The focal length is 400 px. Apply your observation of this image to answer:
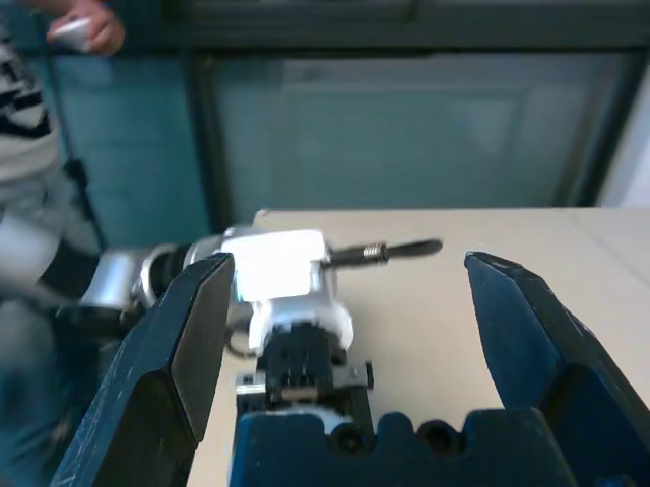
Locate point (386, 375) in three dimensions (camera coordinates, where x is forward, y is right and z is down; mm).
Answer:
(415, 70, 137)

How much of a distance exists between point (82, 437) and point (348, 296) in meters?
0.472

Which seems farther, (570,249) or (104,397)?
(570,249)

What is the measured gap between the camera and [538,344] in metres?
0.084

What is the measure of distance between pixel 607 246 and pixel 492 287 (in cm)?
65.1

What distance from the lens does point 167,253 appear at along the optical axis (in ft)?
1.175

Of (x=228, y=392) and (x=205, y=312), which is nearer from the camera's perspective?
(x=205, y=312)

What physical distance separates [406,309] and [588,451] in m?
0.437

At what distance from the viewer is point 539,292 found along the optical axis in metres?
0.095

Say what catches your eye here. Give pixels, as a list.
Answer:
- striped sleeve (26, 112)

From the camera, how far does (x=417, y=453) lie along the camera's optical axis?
0.058 metres

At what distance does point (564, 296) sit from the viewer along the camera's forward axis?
1.690 feet

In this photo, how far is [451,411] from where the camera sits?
37.6cm

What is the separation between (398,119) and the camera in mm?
1199

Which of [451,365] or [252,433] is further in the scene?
[451,365]

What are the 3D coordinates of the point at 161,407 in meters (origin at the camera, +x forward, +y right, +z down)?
(0.076, -0.030, 0.031)

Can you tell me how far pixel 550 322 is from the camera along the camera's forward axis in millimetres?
85

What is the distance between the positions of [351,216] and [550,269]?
12.76 inches
